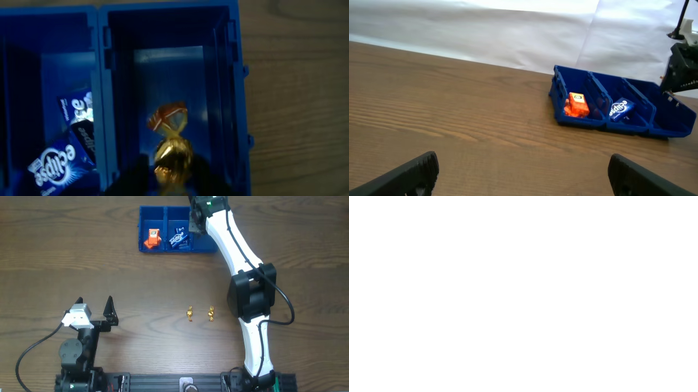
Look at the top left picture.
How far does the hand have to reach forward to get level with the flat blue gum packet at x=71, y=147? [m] 0.035 m
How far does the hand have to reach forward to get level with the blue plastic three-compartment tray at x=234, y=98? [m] 0.040 m
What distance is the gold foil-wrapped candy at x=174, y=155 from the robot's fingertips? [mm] 18 mm
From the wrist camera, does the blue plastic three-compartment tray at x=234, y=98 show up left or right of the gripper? right
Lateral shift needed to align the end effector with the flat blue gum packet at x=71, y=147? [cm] left: 8.5 cm
